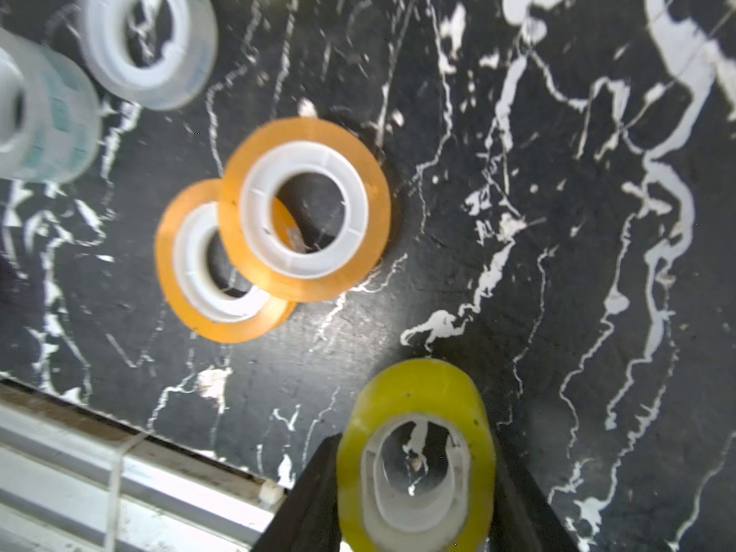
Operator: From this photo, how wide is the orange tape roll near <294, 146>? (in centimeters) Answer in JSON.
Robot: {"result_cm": 5.3}
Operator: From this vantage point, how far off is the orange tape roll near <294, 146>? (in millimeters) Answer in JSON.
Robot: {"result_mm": 101}
